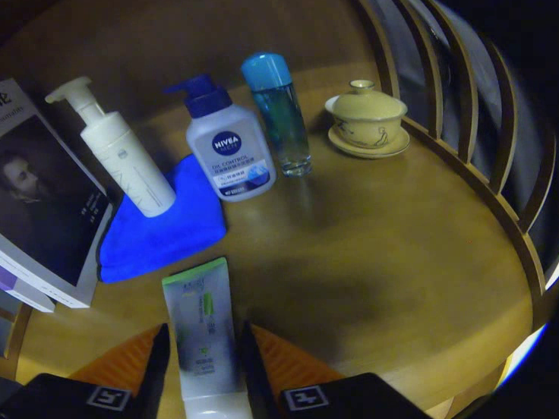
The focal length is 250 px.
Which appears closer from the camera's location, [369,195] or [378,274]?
[378,274]

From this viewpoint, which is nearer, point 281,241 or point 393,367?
point 393,367

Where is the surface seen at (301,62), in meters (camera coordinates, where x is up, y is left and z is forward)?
(0.195, -0.040, 0.243)

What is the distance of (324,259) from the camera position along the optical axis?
178mm

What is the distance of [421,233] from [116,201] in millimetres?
337

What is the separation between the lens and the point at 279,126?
203 millimetres

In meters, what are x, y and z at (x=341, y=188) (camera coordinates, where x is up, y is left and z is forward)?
(0.023, -0.059, 0.231)

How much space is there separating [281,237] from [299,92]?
0.667 feet

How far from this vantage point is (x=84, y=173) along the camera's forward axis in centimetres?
22.2

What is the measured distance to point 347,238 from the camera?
0.188m

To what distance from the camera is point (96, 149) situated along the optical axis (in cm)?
16.8

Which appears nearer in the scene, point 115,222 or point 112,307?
point 112,307

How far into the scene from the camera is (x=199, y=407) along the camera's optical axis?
0.096 metres

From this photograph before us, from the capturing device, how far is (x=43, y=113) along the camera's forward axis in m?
0.169

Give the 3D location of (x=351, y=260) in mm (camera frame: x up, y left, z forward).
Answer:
(-41, -54, 173)

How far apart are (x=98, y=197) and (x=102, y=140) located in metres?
0.110

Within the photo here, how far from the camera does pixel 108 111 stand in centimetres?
22.8

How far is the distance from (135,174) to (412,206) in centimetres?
24.8

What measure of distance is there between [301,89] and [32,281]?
0.366 m

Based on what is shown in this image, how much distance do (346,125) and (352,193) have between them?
76 millimetres

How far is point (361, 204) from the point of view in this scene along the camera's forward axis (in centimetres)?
21.1

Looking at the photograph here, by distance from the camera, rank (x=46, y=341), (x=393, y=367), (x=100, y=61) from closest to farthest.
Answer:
(x=393, y=367) → (x=46, y=341) → (x=100, y=61)

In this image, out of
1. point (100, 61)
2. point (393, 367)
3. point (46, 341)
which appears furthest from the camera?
point (100, 61)
